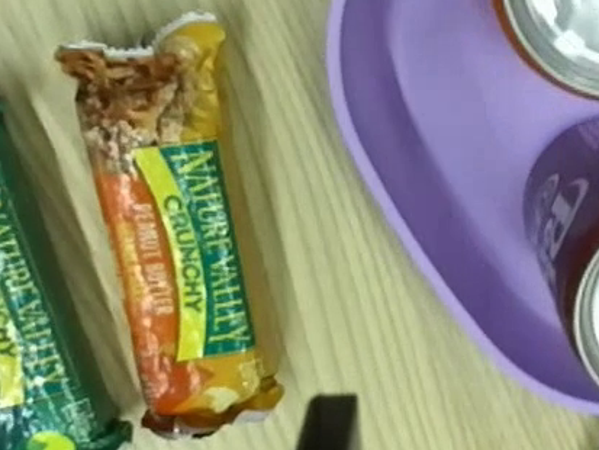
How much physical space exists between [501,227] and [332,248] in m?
0.055

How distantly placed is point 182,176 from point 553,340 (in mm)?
128

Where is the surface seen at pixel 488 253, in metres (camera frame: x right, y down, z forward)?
(0.061, 0.009, 0.336)

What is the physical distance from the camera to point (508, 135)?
0.327 metres

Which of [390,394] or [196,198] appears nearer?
[196,198]

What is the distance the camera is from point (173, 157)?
12.39 inches

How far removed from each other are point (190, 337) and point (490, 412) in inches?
4.14

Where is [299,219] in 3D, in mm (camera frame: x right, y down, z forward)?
(1, -1, 344)

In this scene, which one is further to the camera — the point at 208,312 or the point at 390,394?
the point at 390,394

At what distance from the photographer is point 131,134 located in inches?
12.41

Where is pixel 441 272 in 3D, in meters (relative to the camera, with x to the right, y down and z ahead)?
(0.043, 0.014, 0.315)

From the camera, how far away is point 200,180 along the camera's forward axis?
1.038 ft

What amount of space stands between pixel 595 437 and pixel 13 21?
0.229 metres

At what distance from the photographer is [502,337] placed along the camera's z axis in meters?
0.322

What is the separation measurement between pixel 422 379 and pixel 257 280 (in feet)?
0.215

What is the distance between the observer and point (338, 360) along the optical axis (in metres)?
0.354

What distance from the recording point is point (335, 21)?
296 mm

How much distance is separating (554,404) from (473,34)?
127mm

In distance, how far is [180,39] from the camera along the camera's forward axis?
0.318 m

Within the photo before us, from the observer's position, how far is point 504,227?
0.335 metres
